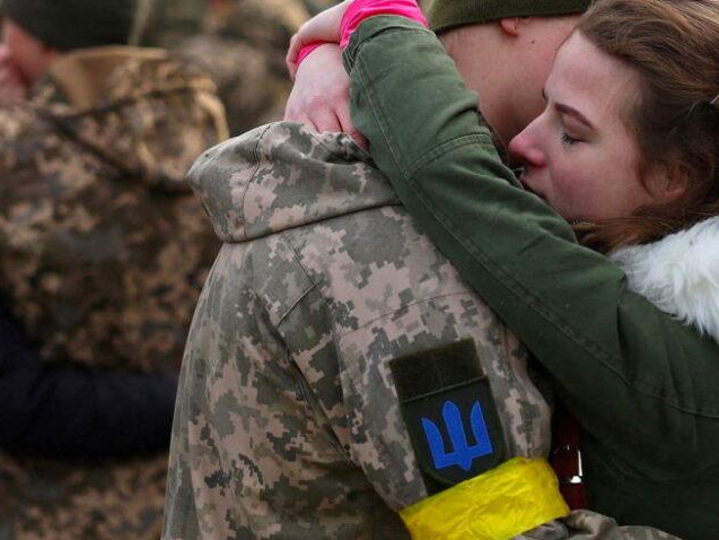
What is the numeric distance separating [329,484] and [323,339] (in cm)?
17

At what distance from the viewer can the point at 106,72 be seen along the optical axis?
3088mm

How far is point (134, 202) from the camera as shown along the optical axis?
2.98 metres

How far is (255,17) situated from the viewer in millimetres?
6889

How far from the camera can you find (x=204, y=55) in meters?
6.71

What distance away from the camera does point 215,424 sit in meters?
1.65

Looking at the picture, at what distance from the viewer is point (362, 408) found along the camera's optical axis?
1.48 m

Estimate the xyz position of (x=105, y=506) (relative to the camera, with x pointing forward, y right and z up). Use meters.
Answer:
(2.95, -0.53, -0.49)

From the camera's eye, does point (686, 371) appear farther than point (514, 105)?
No

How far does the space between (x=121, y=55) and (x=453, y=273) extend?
5.77ft

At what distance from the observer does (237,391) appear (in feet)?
5.26

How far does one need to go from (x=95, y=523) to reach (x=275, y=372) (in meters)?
1.49

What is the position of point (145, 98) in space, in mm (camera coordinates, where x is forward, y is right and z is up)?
(3035, -458, 366)

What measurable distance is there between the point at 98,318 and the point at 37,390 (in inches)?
8.5

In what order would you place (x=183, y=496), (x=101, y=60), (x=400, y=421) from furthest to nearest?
(x=101, y=60), (x=183, y=496), (x=400, y=421)

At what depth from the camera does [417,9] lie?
1752 millimetres

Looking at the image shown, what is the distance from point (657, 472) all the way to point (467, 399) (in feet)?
0.78

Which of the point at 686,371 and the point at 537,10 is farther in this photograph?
the point at 537,10

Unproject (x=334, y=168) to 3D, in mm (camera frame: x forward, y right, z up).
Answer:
(1577, -28, 112)

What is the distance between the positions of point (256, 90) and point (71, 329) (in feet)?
12.7

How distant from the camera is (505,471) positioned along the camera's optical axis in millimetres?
1465

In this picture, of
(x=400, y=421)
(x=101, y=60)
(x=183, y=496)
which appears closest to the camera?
(x=400, y=421)

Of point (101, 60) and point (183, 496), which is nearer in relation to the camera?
point (183, 496)
